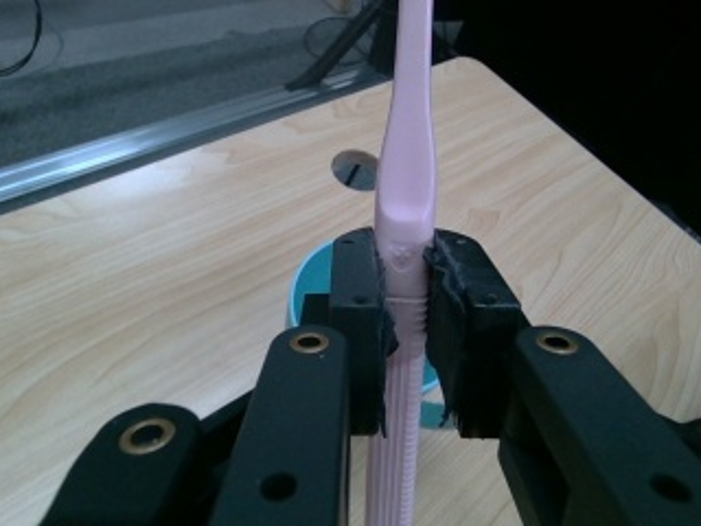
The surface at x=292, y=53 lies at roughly 62.0 inches from the camera.
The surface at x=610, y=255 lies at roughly 17.0 inches from the camera.
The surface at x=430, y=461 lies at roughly 11.4 inches from the camera.
